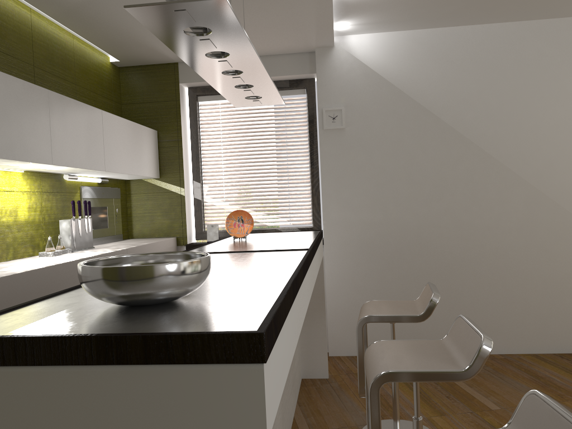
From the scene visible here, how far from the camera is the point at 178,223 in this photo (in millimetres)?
4539

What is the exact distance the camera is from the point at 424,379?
1.74 meters

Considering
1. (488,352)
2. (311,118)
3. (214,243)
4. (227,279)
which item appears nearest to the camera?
(227,279)

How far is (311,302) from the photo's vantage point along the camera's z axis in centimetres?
377

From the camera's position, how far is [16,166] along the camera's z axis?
2834 mm

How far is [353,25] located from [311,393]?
285cm

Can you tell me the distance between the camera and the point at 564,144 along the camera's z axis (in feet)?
13.3

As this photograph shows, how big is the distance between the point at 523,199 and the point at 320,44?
2124 mm

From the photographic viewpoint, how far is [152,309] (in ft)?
3.65

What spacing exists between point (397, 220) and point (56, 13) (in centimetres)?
298

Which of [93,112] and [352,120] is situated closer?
[93,112]

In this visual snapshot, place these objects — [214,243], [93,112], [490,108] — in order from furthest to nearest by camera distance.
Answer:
1. [490,108]
2. [93,112]
3. [214,243]

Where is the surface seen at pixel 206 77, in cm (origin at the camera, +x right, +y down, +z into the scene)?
(-39, -67, 243)

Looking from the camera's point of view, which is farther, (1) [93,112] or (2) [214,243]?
(1) [93,112]

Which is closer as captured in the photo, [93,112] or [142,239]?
[93,112]

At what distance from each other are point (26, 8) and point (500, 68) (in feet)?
11.7

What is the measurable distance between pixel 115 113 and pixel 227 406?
13.3ft

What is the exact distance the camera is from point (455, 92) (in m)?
4.14

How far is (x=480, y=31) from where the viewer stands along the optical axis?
13.5 ft

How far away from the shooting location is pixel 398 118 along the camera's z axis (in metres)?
4.19

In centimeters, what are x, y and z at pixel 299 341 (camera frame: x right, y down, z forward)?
(10, 95, 371)

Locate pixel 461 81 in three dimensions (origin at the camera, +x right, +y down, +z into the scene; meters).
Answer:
(1.46, -1.11, 4.13)

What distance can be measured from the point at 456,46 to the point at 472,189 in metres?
1.19
